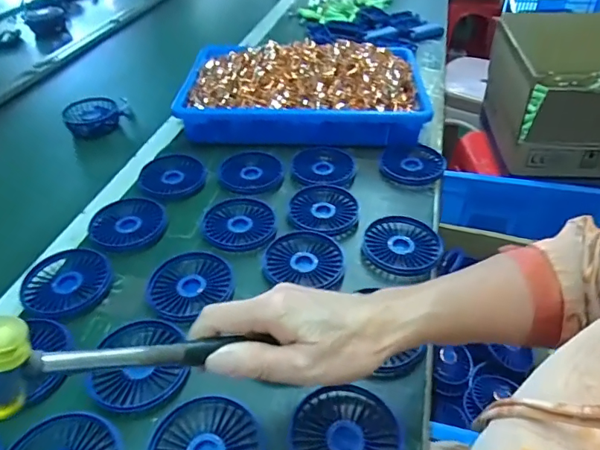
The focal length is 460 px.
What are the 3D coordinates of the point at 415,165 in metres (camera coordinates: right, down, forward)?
(0.157, -0.081, 0.626)

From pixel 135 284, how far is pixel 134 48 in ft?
4.339

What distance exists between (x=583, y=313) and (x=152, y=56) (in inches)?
64.20

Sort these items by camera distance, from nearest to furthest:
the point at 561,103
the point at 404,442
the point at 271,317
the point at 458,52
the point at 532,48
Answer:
the point at 271,317, the point at 404,442, the point at 561,103, the point at 532,48, the point at 458,52

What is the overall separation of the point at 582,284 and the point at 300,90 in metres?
0.467

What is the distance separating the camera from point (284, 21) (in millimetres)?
1106

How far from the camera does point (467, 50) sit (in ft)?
7.817

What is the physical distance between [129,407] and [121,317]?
108 mm

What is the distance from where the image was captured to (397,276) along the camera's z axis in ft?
1.600

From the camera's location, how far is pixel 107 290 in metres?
0.469

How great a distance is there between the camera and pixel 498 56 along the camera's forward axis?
1.083m

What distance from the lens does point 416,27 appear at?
995 millimetres

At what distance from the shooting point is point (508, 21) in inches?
38.98

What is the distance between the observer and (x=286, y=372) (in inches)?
11.17

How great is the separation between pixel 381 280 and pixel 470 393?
0.310 m

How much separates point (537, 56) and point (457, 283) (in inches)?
38.18

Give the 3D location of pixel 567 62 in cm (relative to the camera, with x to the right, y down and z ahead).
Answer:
(63.0, -38.1, 107.8)

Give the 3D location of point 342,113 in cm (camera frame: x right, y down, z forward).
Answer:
(5.7, -15.2, 62.4)

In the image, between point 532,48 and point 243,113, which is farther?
point 532,48

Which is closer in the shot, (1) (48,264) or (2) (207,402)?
(2) (207,402)

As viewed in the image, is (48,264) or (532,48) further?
(532,48)

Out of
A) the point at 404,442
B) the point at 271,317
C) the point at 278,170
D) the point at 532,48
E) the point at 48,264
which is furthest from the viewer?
the point at 532,48

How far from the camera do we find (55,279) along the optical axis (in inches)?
18.79
